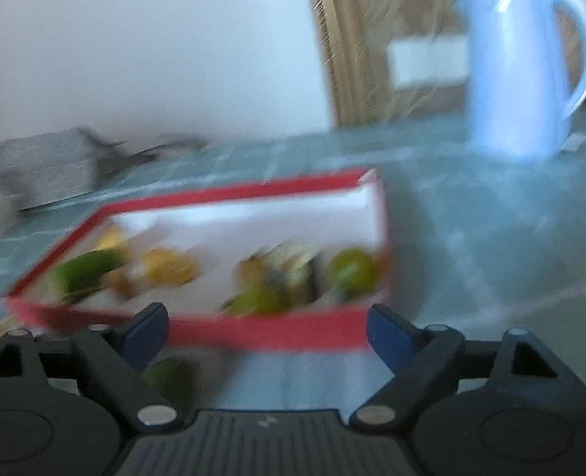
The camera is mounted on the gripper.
Weighing point (271, 305) against the green fruit at (168, 381) for camera distance, the nearer is the green fruit at (168, 381).
Given point (551, 90) and point (255, 76), the farther one from the lens is point (255, 76).
The distance from point (134, 209) to the green fruit at (168, 381) is 0.274 meters.
The range from the camera to point (134, 209) is 0.404 meters.
